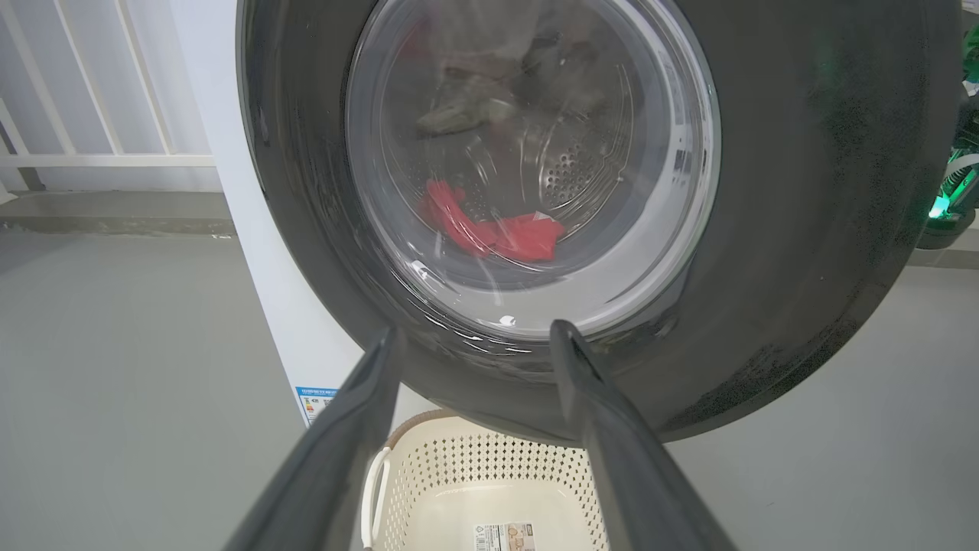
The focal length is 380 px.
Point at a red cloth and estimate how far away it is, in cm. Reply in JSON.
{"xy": [518, 238], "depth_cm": 47.7}
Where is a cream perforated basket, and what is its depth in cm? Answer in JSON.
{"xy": [467, 477], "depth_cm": 53.5}
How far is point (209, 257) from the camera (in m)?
1.065
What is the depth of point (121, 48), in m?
0.947
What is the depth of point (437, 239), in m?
0.468
